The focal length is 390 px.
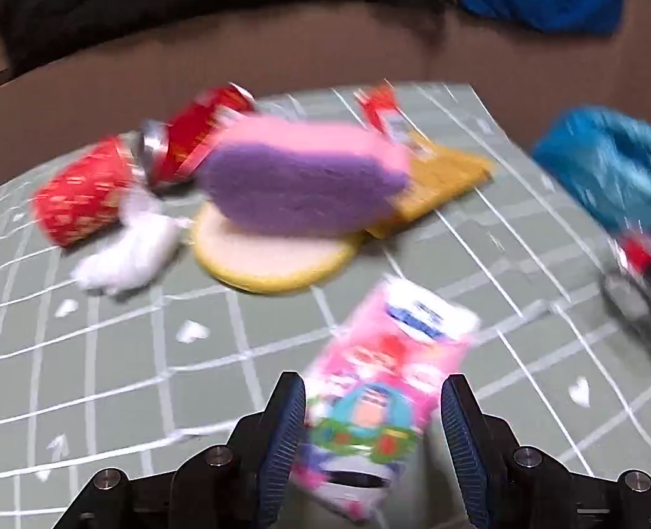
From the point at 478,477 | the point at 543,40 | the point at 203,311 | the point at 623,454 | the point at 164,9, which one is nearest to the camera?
the point at 478,477

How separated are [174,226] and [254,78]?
0.431 meters

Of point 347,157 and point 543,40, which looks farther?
point 543,40

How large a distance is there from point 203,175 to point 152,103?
48.4 centimetres

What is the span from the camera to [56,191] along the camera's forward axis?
22.3cm

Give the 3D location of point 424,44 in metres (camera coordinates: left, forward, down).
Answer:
(-0.149, 0.532, -0.356)

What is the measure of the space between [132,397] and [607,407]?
9.67 inches

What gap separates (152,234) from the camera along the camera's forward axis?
0.216 metres

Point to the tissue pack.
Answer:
(382, 391)

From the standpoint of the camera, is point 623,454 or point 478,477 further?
point 623,454

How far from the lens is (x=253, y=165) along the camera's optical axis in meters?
0.191

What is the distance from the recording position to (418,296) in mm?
186

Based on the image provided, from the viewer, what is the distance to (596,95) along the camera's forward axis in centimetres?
58.3

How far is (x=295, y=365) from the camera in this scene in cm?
18.3

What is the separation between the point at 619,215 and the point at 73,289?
1.633 feet

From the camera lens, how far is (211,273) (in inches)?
8.75

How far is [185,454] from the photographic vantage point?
15.2 cm

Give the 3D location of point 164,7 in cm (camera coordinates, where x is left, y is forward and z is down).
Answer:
(24.7, 43.8, -37.6)
